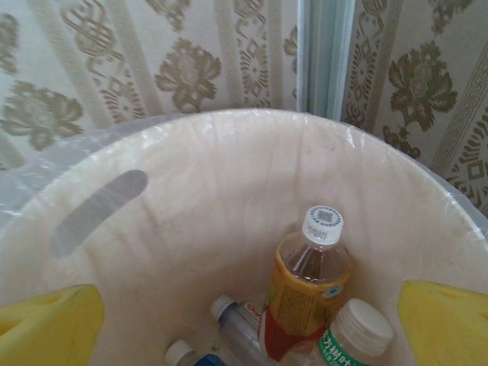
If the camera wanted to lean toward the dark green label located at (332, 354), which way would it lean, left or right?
right

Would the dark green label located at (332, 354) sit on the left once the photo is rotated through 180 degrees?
yes

